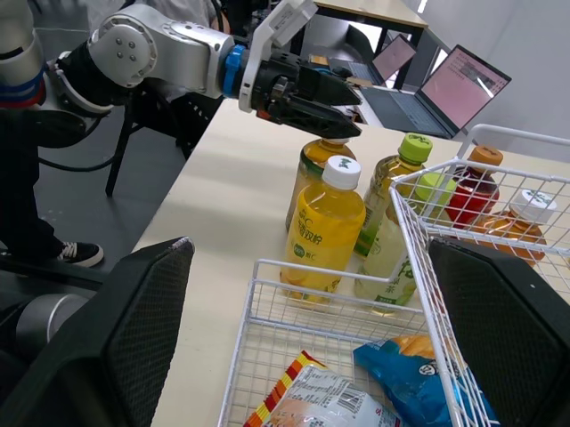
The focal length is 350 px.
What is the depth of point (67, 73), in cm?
33.3
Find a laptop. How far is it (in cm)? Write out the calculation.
Location: (464, 84)
Edge pixels: (382, 123), (500, 71)
Size in pixels = sqrt((500 - 382)**2 + (123 - 71)**2) = 129 px
True size ~ 36.2 cm
Depth = focal length * true size / size in pixels = 350 * 36.2 / 129 = 98.2 cm
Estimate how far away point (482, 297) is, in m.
0.077
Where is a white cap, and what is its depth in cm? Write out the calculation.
Location: (341, 173)
Edge pixels: (324, 168), (358, 177)
Size in pixels = sqrt((358 - 324)**2 + (177 - 168)**2) = 35 px
True size ~ 2.9 cm
Depth = focal length * true size / size in pixels = 350 * 2.9 / 35 = 29.0 cm
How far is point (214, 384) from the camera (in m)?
0.291
